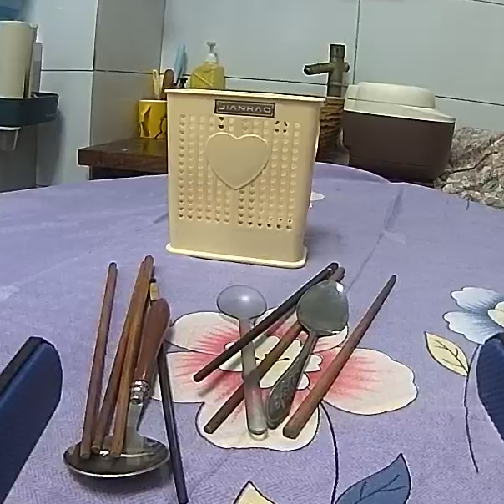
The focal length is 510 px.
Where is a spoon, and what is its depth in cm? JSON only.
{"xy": [320, 309], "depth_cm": 35.5}
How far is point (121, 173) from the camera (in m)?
1.16
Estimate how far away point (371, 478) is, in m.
0.20
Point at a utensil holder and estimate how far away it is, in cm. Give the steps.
Pixel: (242, 152)
Endpoints: (168, 173), (311, 182)
Apparent span = √((311 − 168)² + (182 − 173)²) = 143 px
Real span ≈ 13.0 cm
Distance = focal length × real span / apparent span = 510 × 13.0 / 143 = 46.4 cm
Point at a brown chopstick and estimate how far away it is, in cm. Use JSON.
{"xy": [320, 385], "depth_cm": 27.8}
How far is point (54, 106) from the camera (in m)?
1.13
